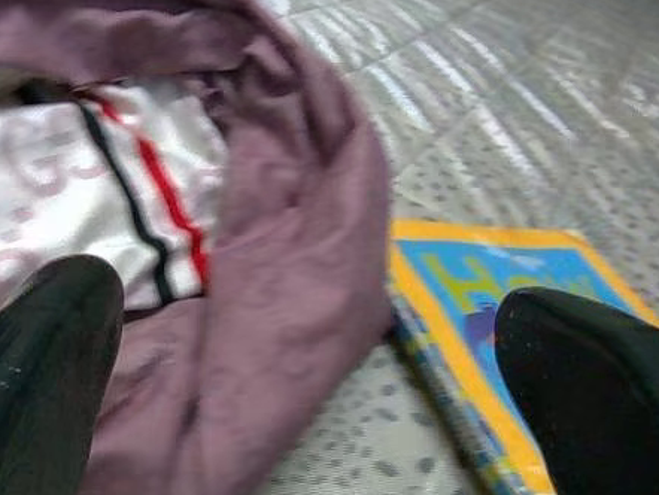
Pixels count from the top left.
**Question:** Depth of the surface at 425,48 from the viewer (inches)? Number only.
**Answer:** 24

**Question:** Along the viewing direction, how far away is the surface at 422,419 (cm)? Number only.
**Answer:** 24

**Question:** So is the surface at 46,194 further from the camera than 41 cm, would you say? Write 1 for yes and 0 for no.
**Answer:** 0

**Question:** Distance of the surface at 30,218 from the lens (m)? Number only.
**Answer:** 0.19

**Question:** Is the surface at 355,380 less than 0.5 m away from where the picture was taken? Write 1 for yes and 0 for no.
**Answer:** 1

